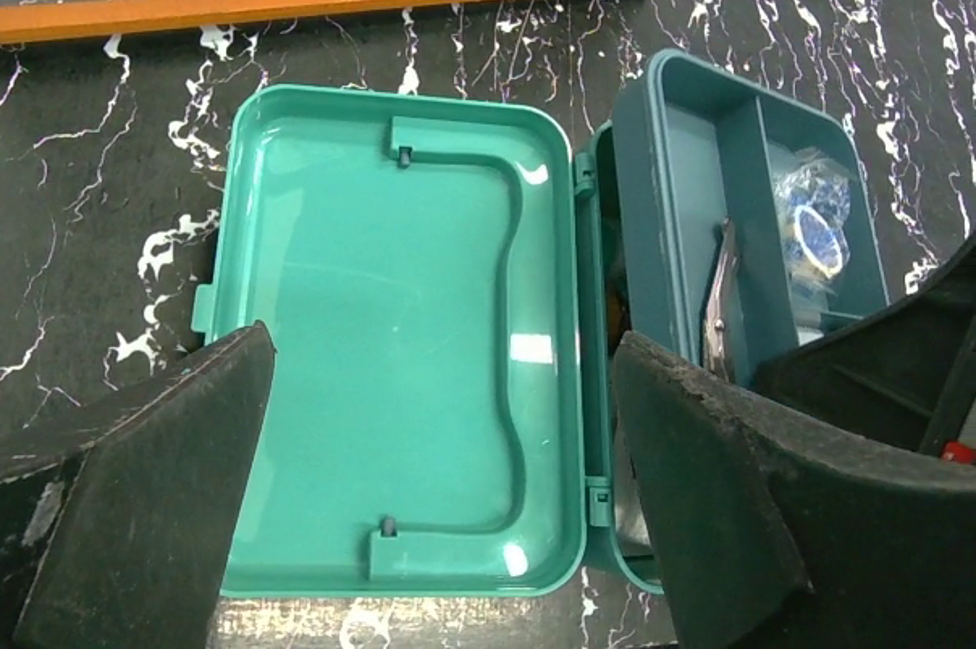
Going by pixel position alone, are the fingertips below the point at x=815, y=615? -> No
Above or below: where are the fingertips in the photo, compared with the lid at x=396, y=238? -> Below
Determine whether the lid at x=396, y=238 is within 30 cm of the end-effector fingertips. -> Yes
